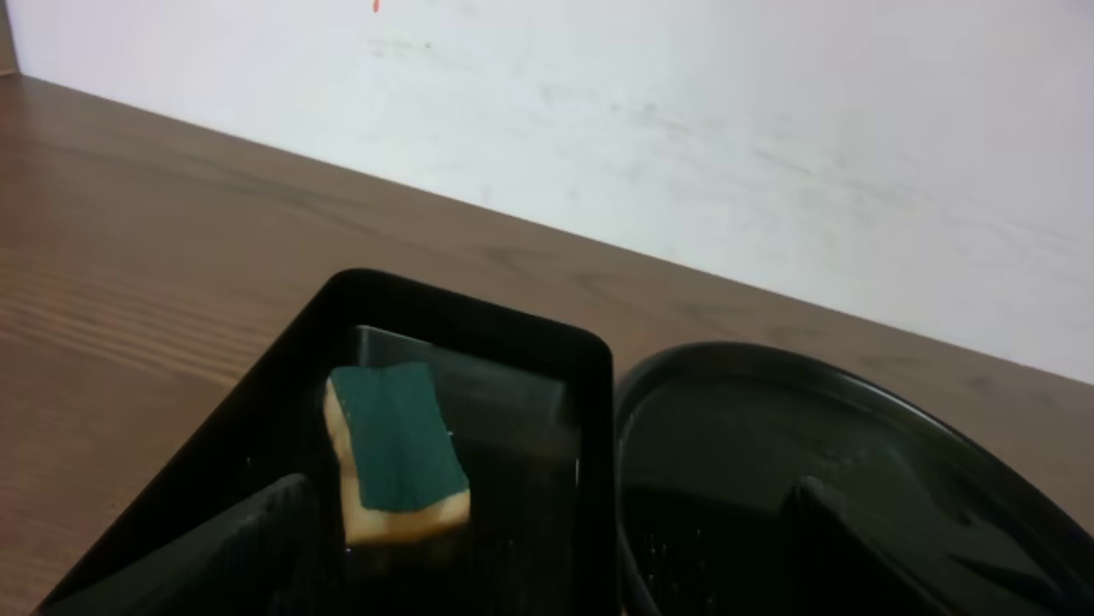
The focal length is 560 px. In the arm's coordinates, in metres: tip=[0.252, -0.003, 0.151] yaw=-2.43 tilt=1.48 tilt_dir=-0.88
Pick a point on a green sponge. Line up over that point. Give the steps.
Green sponge: at (412, 476)
Spot straight below the gripper: below the image
Gap right in the image: about -0.027 m
Gap up in the image: about 0.111 m
Image right, in the arm's axes = (cos(yaw), sin(yaw)) = (cos(-2.43), sin(-2.43)) = (-0.757, -0.653)
Image up, in the arm's axes = (-sin(yaw), cos(yaw)) = (0.653, -0.757)
Move = gap right * image right + gap up * image up = -0.027 * (-0.757, -0.653) + 0.111 * (0.653, -0.757) = (0.093, -0.066) m
Target = tip + move = (0.252, -0.003) + (0.093, -0.066) = (0.345, -0.069) m
Length of the move = sqrt(0.093^2 + (-0.066)^2) = 0.114 m
Lined up already (within 0.02 m)? 0.114 >= 0.02, so no
